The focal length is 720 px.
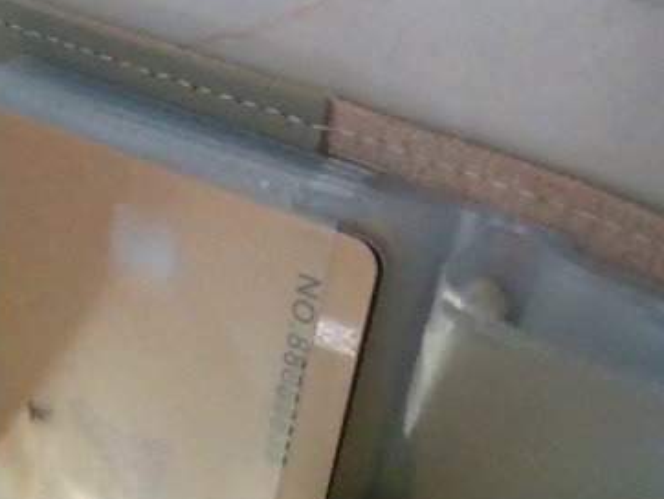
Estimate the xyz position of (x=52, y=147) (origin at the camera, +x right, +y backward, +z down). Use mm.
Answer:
(-32, -86, -12)

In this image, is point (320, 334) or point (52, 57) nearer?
point (320, 334)

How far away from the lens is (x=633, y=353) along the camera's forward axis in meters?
0.070

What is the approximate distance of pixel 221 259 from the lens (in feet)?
0.261

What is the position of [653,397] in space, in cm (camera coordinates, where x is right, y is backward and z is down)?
(3.3, -7.1, 1.5)

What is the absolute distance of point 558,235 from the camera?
73 mm

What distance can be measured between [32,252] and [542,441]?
6.6 centimetres

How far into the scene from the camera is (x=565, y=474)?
0.077m

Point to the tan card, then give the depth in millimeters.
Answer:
(134, 384), 91 millimeters

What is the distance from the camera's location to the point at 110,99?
86 mm

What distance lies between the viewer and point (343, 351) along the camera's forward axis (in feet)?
0.251

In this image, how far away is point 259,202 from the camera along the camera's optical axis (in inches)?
2.98

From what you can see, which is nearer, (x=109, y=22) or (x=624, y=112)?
(x=624, y=112)

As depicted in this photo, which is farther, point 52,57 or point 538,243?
point 52,57

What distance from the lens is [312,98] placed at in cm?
8.4

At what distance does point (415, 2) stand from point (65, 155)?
0.043 meters

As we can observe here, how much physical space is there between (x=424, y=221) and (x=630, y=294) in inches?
0.86
